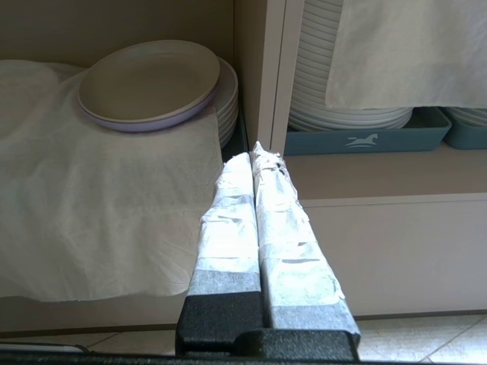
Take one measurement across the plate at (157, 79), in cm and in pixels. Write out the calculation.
Actual size ≈ 18.6 cm
Opposite edges: (79, 99), (219, 64)
Size in the image = √((219 - 79)² + (99 - 64)²) = 144 px
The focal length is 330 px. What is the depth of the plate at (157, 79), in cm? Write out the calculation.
Distance = focal length · actual size / size in the image = 330 · 18.6 / 144 = 42.6 cm
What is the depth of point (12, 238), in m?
0.42
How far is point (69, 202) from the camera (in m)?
0.40
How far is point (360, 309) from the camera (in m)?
0.63
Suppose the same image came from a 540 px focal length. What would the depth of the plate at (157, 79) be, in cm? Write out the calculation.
Distance = focal length · actual size / size in the image = 540 · 18.6 / 144 = 69.8 cm
